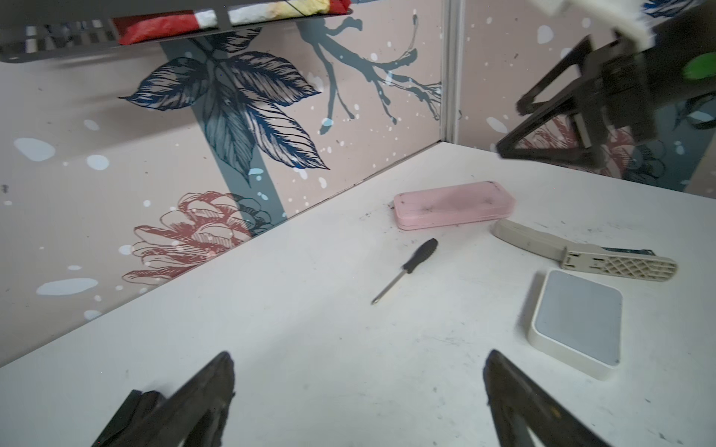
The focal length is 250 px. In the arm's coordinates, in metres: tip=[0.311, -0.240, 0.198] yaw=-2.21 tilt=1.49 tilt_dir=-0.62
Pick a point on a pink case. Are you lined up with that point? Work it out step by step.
Pink case: at (473, 202)
Going straight down, the gripper lands: below the image
Error right in the image ≈ 0.189 m
Error up in the image ≈ 0.332 m
Image right, in the arm's axes = (cos(yaw), sin(yaw)) = (cos(-2.21), sin(-2.21)) = (-0.597, -0.803)
Image up, in the arm's axes = (-sin(yaw), cos(yaw)) = (0.803, -0.597)
Move = error right × image right + error up × image up = 0.189 × (-0.597, -0.803) + 0.332 × (0.803, -0.597) = (0.154, -0.350) m
Goal = tip + move = (0.311, -0.240) + (0.154, -0.350) = (0.465, -0.590) m
Length of the move = √(0.154² + (-0.350)²) = 0.382 m
Lined up (within 0.02 m)? 0.382 ≥ 0.02, so no
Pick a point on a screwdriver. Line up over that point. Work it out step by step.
Screwdriver: at (426, 249)
Going straight down, the gripper lands: below the image
Error right in the image ≈ 0.088 m
Error up in the image ≈ 0.255 m
Image right, in the arm's axes = (cos(yaw), sin(yaw)) = (cos(-2.21), sin(-2.21)) = (-0.597, -0.803)
Image up, in the arm's axes = (-sin(yaw), cos(yaw)) = (0.803, -0.597)
Move = error right × image right + error up × image up = 0.088 × (-0.597, -0.803) + 0.255 × (0.803, -0.597) = (0.152, -0.223) m
Goal = tip + move = (0.311, -0.240) + (0.152, -0.223) = (0.463, -0.463) m
Length of the move = √(0.152² + (-0.223)²) = 0.270 m
Lined up before moving (within 0.02 m)? 0.270 ≥ 0.02, so no
